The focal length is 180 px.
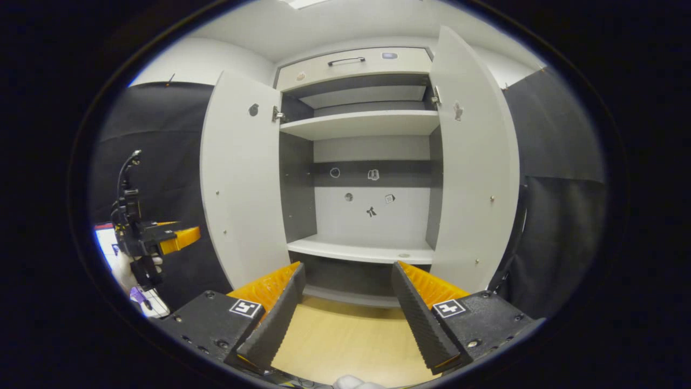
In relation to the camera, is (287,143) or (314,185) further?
(314,185)

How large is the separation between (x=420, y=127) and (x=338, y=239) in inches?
23.16

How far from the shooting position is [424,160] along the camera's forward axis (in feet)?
2.095

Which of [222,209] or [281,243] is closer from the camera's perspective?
[222,209]

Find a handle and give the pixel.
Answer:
(345, 60)

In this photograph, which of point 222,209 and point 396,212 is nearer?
point 222,209

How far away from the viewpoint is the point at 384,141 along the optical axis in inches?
26.09

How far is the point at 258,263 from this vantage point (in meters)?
0.453

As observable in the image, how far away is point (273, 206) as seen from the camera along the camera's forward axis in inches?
20.34

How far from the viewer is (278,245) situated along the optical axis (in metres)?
0.538

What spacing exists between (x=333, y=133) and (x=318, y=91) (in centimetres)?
19.9

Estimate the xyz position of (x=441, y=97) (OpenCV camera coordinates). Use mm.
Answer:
(238, -286, 313)

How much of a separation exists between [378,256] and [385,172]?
377mm

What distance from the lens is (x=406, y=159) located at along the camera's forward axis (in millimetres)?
655

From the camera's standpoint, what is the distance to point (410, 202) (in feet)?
2.236

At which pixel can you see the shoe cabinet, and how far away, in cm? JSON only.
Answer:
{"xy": [372, 121], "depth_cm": 47.4}

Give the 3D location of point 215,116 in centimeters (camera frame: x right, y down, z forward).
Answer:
(-32.2, -22.7, 28.6)

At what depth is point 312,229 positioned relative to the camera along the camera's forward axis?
753 millimetres

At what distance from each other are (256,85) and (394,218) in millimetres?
763
